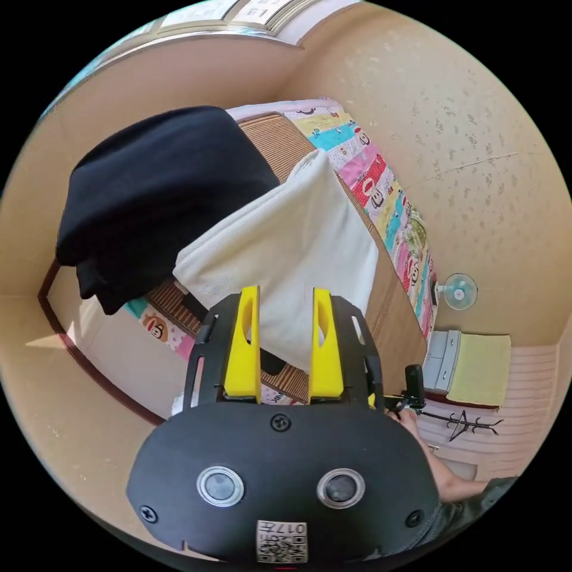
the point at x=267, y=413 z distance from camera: 5 cm
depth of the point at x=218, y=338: 8 cm
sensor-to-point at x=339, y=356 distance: 8 cm
